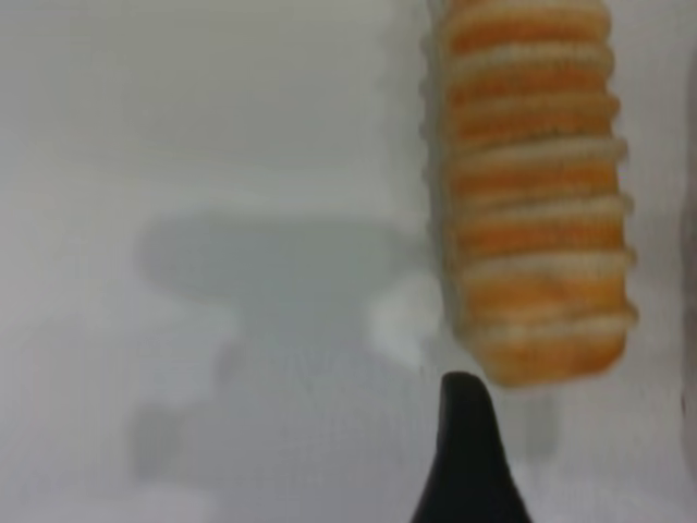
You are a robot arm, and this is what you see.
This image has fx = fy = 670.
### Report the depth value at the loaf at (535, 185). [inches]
8.6 in.

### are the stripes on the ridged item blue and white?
No, they're orange-brown with pale cream ridges.

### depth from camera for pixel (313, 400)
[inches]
9.6 in.

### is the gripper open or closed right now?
Can't tell, since only one dark finger tip is clearly in view.

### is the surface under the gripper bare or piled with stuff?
It's mostly bare, with a lot of open pale area.

